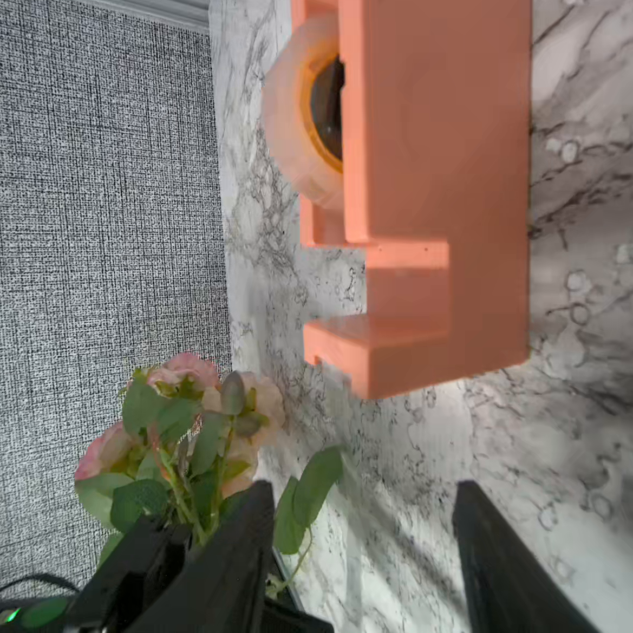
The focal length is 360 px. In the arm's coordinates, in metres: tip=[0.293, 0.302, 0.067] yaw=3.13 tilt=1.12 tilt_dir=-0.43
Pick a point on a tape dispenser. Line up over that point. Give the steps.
Tape dispenser: at (426, 209)
Going straight down, the gripper lands at: (519, 454)
Gap right in the picture ≈ 0.002 m
Gap up in the picture ≈ 0.072 m
Picture right, in the arm's axes = (cos(yaw), sin(yaw)) = (cos(3.13), sin(3.13)) = (-1.000, 0.012)
Picture up, in the arm's axes = (-sin(yaw), cos(yaw)) = (-0.012, -1.000)
Move = gap right · picture right + gap up · picture up = 0.002 · (-1.000, 0.012) + 0.072 · (-0.012, -1.000) = (-0.003, -0.072) m
New position = tip + move = (0.293, 0.302) + (-0.003, -0.072) = (0.290, 0.230) m
Distance to move = √((-0.003)² + (-0.072)²) = 0.072 m
Already lined up (within 0.02 m)? 0.072 ≥ 0.02, so no
